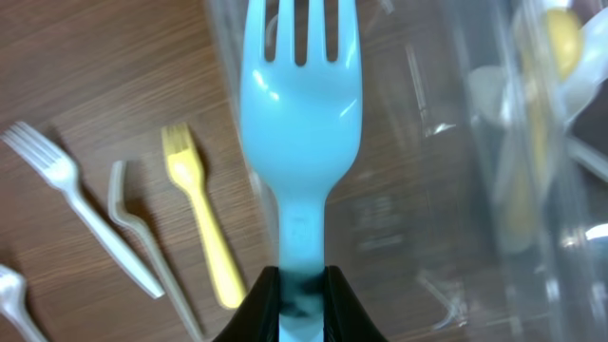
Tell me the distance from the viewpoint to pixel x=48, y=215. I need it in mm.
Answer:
Around 265 millimeters.
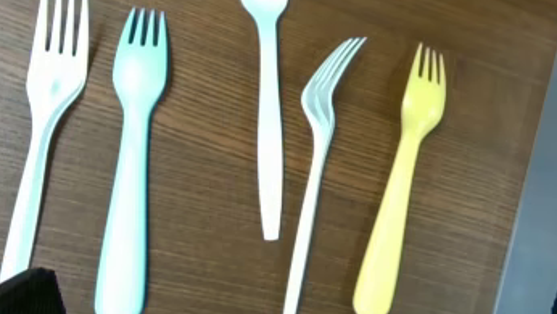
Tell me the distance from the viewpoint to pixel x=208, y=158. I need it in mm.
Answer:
Around 278 millimeters.
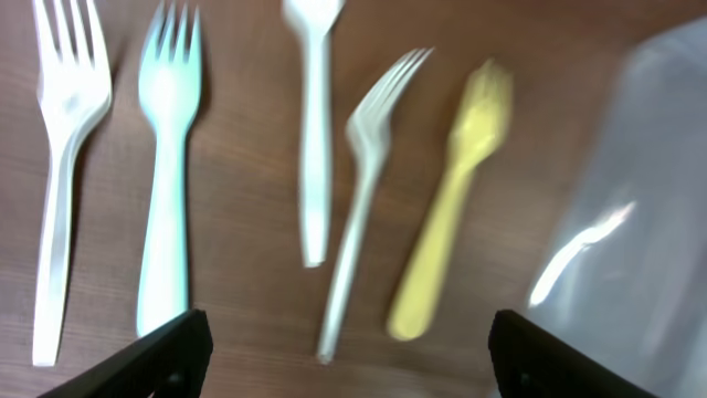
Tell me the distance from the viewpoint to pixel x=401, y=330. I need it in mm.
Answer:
Around 202 millimeters.
